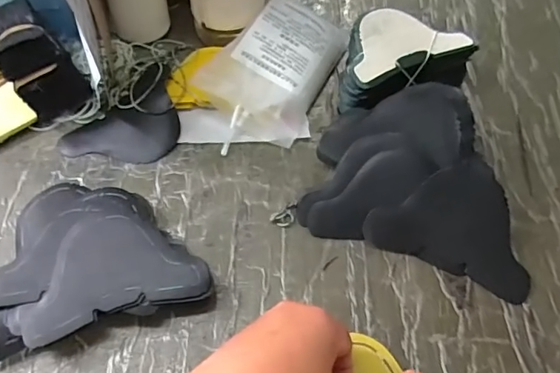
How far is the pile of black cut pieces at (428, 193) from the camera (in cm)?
41.5
